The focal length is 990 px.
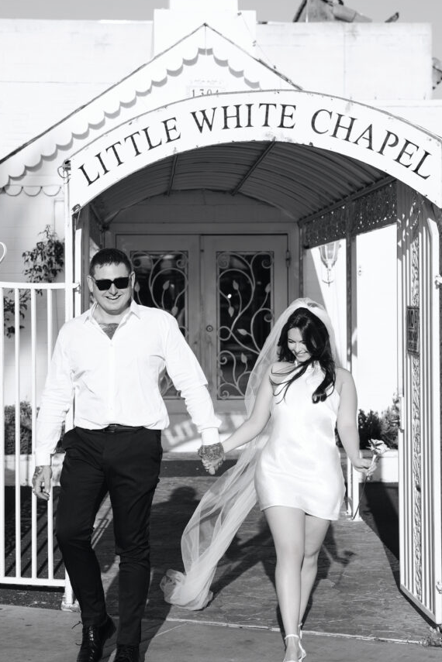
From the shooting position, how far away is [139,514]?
4.89m

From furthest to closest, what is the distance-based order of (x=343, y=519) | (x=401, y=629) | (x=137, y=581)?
(x=343, y=519) > (x=401, y=629) > (x=137, y=581)

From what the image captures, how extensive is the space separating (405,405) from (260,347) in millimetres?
6388

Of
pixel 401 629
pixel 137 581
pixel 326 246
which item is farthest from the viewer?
pixel 326 246

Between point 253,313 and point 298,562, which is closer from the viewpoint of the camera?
point 298,562

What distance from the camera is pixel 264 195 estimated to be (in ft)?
34.9

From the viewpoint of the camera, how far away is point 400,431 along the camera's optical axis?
6.42m

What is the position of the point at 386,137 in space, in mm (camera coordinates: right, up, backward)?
(969, 1135, -5779)

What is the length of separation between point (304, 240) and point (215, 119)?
4819mm

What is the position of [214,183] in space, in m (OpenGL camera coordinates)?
(-0.07, 1.55, -10.37)

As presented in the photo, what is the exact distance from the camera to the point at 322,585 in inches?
267

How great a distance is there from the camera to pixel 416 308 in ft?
20.1

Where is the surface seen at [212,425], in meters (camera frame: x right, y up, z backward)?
(-0.05, -0.48, -5.04)

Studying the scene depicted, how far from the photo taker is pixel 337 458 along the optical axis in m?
5.28

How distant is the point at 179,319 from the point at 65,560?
7.61 metres

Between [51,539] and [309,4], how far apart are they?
69.2 ft

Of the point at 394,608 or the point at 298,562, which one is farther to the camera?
the point at 394,608

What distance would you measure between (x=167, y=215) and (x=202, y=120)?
646cm

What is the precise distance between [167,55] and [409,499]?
709 centimetres

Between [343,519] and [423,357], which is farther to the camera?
[343,519]

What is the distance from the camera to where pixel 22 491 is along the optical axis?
1028 centimetres

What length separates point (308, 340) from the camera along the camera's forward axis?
17.3 feet

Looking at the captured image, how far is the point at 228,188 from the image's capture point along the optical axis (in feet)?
35.4
